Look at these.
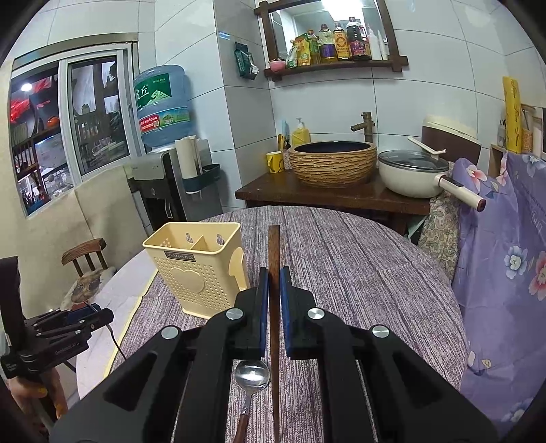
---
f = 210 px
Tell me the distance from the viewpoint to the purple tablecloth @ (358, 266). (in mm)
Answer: Roughly 389 mm.
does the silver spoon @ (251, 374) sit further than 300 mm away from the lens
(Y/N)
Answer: N.
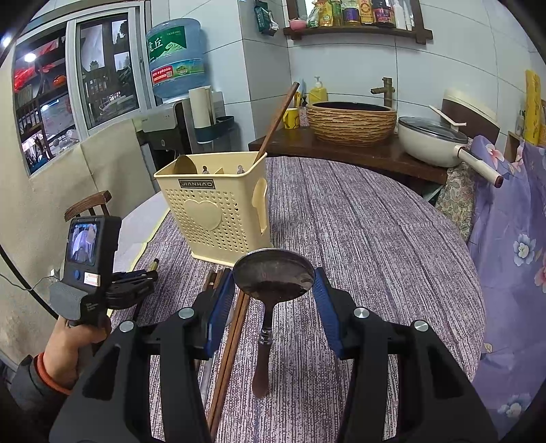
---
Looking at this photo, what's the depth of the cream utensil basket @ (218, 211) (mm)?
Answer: Roughly 244 mm.
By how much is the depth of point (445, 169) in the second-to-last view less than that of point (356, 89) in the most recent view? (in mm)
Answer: 361 mm.
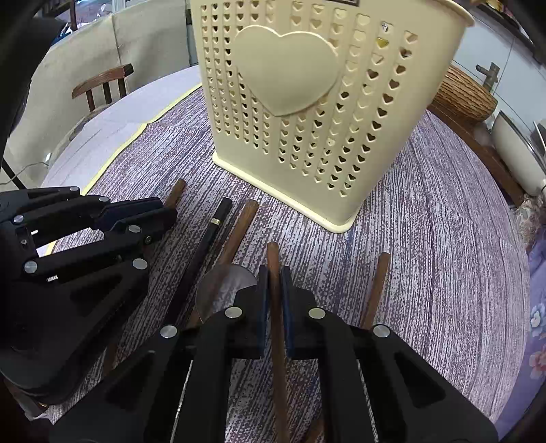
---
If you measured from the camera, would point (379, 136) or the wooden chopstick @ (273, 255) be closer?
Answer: Point (379, 136).
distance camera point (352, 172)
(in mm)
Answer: Roughly 104 mm.
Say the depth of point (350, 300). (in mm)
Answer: Roughly 122 mm.
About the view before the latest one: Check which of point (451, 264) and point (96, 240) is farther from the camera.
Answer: Point (451, 264).
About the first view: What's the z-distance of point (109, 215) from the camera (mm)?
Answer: Roughly 811 mm.
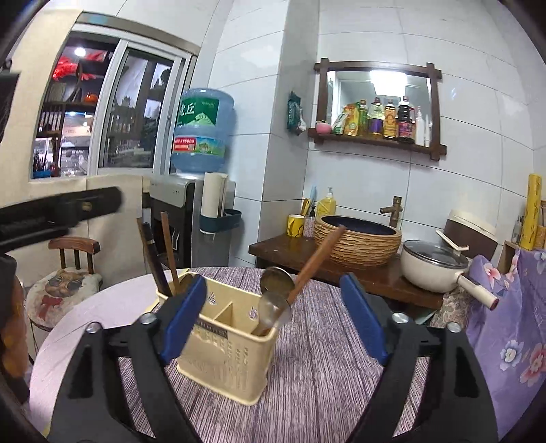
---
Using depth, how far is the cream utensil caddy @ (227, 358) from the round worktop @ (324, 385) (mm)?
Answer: Roughly 177 mm.
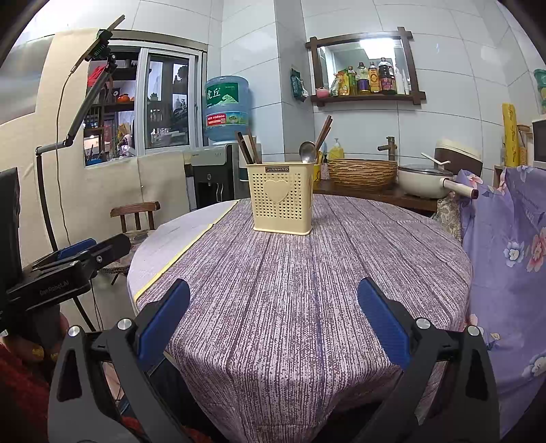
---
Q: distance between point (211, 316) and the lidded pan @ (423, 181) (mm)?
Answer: Roughly 864 mm.
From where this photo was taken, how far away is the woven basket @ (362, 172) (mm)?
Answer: Roughly 875 mm.
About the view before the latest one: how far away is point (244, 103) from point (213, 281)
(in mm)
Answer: Roughly 901 mm.
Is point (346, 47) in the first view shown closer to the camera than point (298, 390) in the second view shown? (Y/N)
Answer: N.
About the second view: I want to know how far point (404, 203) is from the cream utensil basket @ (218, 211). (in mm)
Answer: Roughly 385 mm.
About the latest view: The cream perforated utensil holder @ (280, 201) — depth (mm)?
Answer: Roughly 448 mm.
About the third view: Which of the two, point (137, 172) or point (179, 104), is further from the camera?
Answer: Point (179, 104).
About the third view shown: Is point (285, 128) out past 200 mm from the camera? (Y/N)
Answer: N.
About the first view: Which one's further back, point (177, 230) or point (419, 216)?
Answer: Point (419, 216).
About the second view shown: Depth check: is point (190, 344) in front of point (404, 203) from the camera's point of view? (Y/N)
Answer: Y.
